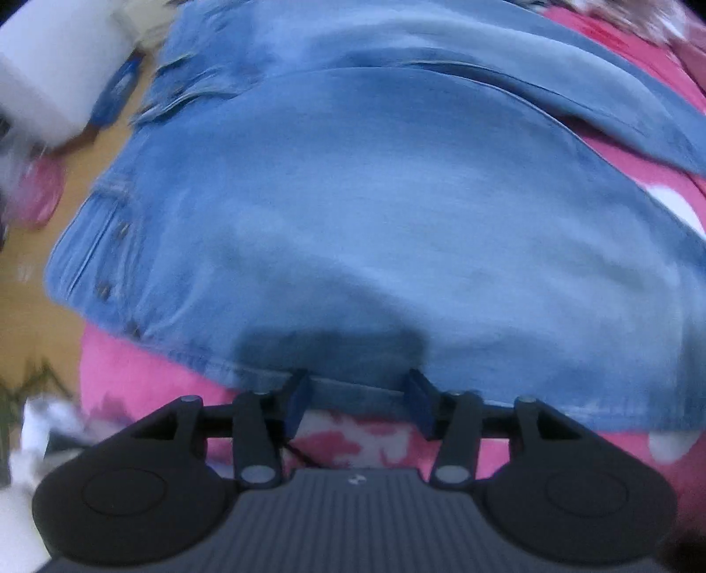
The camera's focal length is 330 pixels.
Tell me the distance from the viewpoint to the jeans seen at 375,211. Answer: About 167 mm.
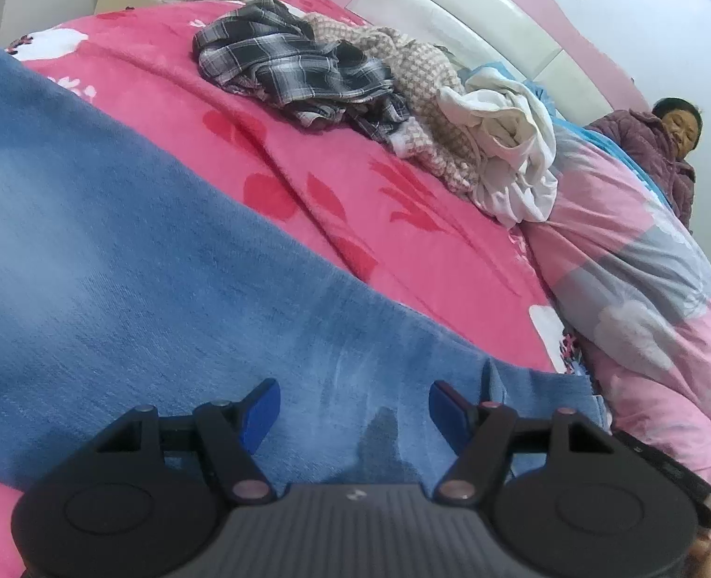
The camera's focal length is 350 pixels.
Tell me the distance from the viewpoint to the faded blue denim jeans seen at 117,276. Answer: About 138 mm.
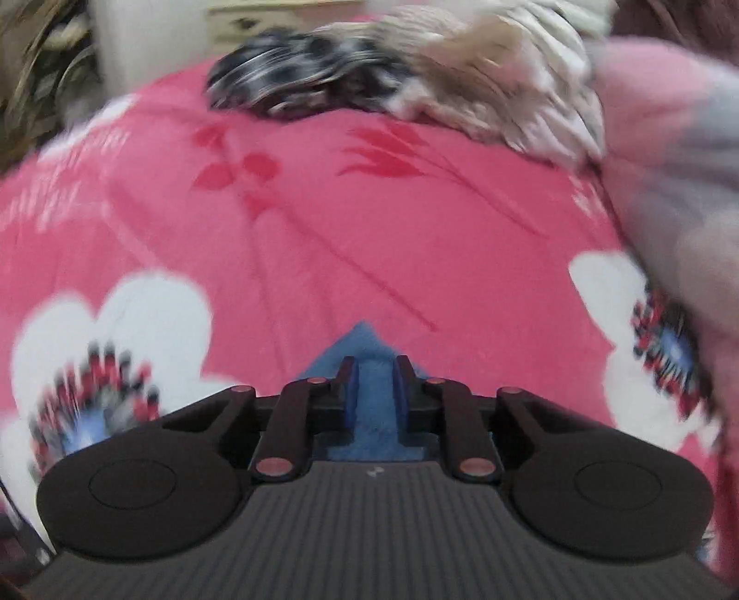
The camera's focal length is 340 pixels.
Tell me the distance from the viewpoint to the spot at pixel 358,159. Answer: About 311 mm.
